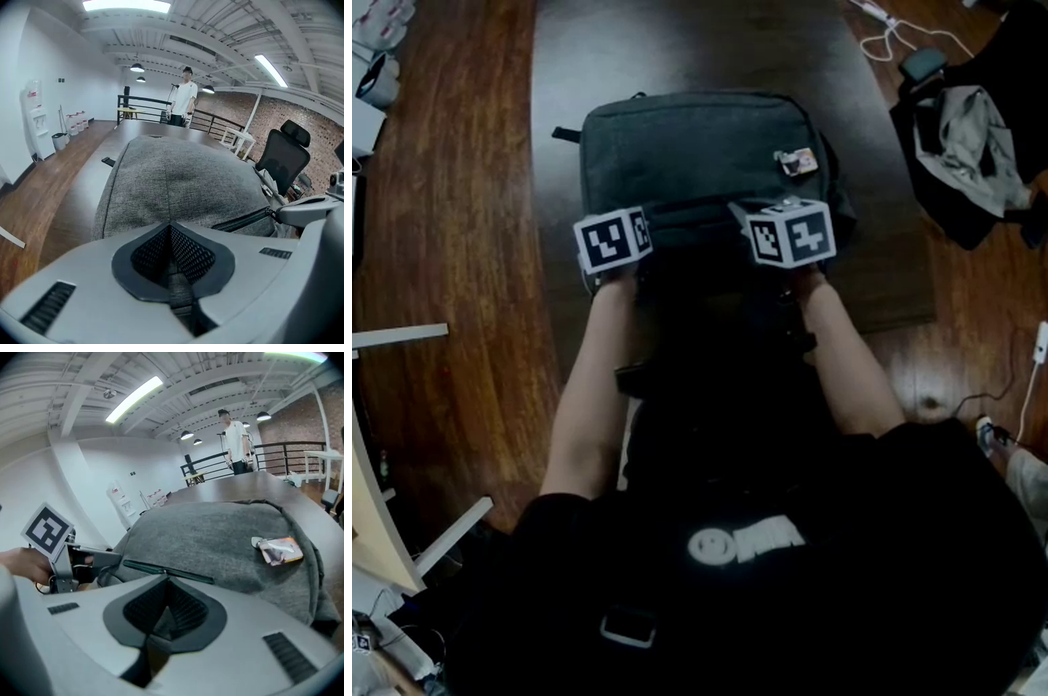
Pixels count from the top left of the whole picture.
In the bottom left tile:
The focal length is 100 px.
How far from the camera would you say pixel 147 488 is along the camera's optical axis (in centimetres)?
301.6

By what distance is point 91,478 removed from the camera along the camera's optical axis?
5.303 ft

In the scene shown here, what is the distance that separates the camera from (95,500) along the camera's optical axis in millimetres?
1747

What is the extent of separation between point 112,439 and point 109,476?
1220 mm

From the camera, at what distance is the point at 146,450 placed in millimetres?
2977

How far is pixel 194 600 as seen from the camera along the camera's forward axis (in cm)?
6.4

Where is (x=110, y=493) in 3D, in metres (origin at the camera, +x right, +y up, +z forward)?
(-1.363, 0.684, 1.980)

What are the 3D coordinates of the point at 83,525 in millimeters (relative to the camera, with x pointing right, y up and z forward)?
(-1763, -29, 1623)

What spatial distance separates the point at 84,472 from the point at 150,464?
217.3 centimetres

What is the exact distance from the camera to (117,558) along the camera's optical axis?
0.643 feet

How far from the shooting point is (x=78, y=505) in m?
1.463

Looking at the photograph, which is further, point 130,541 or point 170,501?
point 170,501

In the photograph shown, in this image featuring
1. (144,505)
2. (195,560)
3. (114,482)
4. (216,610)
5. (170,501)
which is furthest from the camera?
(144,505)

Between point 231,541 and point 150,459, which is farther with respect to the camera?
point 150,459

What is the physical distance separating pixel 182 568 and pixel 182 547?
0.029m

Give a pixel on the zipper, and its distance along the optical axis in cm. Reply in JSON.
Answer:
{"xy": [170, 571], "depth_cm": 11.9}

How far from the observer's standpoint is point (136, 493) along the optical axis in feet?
8.766

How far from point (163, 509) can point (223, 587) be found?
0.214 metres
